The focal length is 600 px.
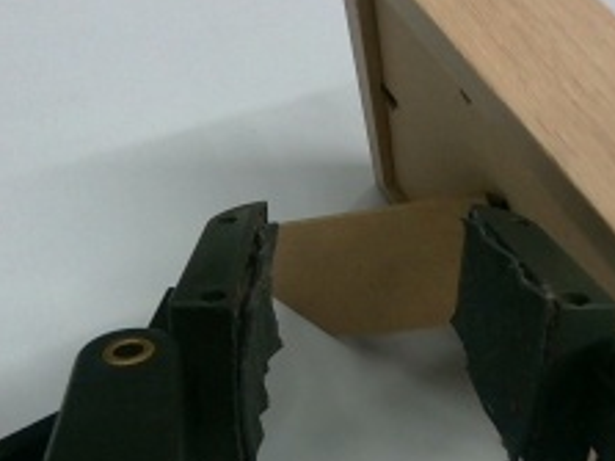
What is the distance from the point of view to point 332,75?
10.55 inches

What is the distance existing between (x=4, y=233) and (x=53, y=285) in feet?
0.087

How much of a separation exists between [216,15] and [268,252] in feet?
0.690

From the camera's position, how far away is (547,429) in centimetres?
7.8

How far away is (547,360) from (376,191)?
161 millimetres

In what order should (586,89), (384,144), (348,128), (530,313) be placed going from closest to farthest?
(530,313) → (586,89) → (384,144) → (348,128)

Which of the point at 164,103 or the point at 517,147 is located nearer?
the point at 517,147

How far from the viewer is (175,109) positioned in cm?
24.0

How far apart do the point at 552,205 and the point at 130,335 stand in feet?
0.223

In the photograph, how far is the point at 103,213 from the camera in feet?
0.675

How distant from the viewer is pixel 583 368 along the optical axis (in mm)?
74

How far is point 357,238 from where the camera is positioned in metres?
0.170

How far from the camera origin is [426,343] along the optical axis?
0.647 ft

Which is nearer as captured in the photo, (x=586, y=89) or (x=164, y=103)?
(x=586, y=89)

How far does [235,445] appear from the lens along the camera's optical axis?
79 millimetres

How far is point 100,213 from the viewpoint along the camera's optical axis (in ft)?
0.674

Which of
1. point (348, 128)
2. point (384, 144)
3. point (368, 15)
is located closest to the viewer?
point (368, 15)

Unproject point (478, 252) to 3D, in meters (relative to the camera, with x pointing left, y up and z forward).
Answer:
(-0.027, -0.004, 0.096)

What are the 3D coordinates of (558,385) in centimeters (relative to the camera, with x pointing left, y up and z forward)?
(-3.2, -2.0, 7.6)

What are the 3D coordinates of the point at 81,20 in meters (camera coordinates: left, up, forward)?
(0.099, 0.091, 0.261)

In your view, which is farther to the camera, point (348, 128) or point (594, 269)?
point (348, 128)

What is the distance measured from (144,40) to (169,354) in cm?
22.1

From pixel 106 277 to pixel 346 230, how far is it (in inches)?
3.14
